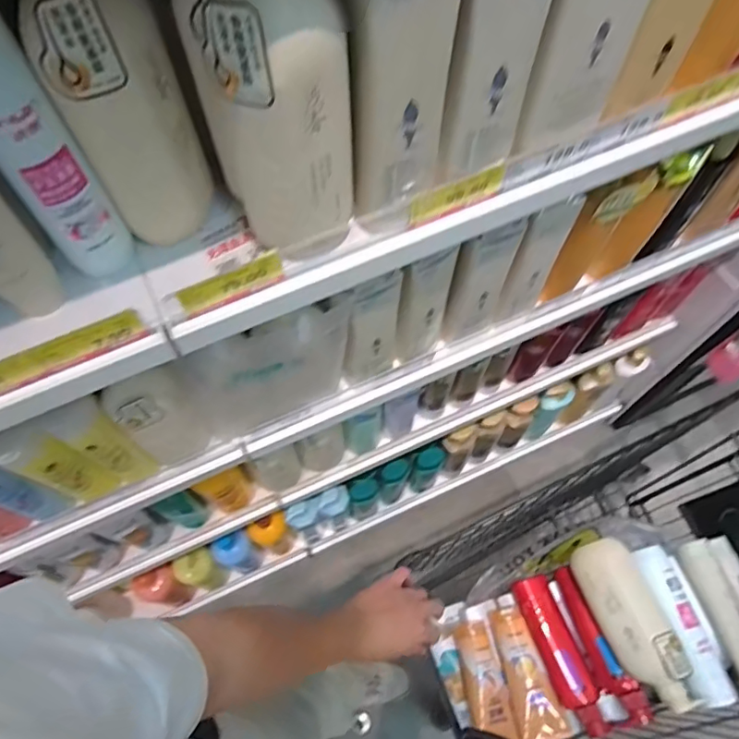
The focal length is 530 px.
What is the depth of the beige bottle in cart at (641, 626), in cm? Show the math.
Edge pixels: (588, 543), (682, 714)
Actual span ≈ 28.4 cm
Span in pixels = √((682 − 588)² + (714 − 543)²) = 195 px
Depth = focal length × actual span ÷ span in pixels = 530 × 28.4 ÷ 195 = 77.2 cm
